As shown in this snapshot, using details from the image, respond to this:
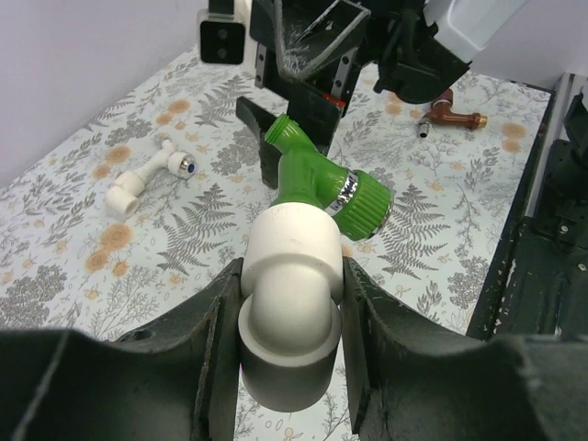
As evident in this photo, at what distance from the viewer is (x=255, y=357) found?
10.7 centimetres

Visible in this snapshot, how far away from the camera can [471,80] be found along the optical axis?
68.3 centimetres

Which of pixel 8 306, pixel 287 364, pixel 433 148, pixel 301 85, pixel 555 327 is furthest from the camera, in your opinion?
pixel 433 148

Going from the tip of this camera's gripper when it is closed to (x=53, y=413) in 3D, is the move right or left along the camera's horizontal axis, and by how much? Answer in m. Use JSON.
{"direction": "left", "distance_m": 0.020}

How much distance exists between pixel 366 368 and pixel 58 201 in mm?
617

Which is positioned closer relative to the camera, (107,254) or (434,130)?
(107,254)

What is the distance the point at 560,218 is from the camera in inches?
18.85

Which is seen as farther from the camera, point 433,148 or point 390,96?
point 390,96

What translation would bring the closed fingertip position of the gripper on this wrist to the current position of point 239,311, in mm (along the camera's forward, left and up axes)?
(-43, 16, -7)

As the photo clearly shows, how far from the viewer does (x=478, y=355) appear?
1.49 inches

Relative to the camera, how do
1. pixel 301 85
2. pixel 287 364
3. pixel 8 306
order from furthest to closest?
pixel 8 306, pixel 301 85, pixel 287 364

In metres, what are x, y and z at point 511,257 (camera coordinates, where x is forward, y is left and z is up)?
(0.467, -0.277, -0.047)

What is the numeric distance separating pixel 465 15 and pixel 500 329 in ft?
1.094

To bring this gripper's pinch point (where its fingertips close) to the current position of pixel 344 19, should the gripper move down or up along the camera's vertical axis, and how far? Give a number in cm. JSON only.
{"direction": "up", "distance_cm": 15.2}

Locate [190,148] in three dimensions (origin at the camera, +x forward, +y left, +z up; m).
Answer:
(0.608, 0.184, 0.124)

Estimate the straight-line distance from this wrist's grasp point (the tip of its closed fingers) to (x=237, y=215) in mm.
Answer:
387

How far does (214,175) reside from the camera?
0.572 metres

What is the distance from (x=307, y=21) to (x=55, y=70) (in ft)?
1.794

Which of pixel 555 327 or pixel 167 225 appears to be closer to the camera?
pixel 555 327

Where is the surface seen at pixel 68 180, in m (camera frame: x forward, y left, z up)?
(0.579, 0.375, 0.067)

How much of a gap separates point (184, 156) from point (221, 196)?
84 mm

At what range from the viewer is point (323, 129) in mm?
311

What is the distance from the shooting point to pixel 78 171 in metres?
0.589

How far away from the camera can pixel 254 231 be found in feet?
0.439

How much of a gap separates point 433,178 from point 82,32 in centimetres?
62.3

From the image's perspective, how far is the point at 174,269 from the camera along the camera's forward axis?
47.8 cm

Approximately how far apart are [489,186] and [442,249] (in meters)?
0.141
